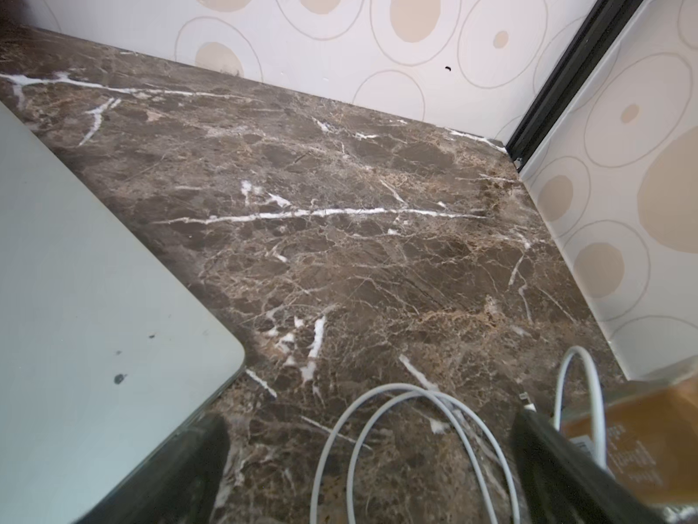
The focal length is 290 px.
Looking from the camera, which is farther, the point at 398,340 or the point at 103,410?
the point at 398,340

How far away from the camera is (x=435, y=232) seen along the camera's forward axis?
260 mm

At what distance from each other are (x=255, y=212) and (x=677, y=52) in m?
0.41

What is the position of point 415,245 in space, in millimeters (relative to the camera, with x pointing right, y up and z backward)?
(57, 13, -245)

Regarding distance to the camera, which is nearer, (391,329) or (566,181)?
(391,329)

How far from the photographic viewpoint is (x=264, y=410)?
0.16 meters

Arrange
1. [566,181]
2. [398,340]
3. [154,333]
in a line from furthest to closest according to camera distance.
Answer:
[566,181], [398,340], [154,333]

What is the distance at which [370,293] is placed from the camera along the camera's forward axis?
0.685ft

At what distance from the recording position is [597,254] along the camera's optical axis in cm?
30.7

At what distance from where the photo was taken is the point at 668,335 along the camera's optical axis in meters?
0.24

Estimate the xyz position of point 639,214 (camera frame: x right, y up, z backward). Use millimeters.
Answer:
(290, 44, -270)

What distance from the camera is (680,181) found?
0.789 ft

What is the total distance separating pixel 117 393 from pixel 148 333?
2.7 centimetres

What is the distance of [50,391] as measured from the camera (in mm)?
134

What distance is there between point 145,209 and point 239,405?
0.481 ft

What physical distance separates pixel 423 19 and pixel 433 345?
0.35 m

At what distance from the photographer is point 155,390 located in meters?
0.14
